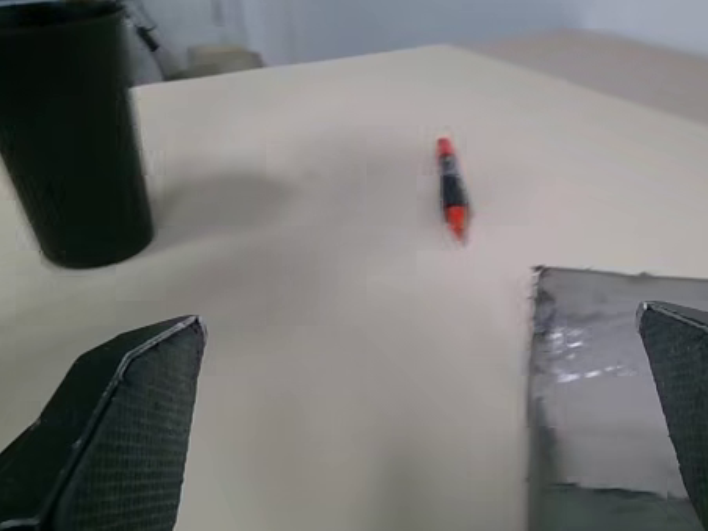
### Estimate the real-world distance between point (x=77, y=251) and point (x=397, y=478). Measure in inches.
My estimate is 8.1 in.

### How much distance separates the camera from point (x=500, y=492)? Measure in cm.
It's roughly 18.2 cm from the lens.

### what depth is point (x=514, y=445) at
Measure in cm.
19.7 cm from the camera.

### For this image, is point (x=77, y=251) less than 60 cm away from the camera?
Yes.

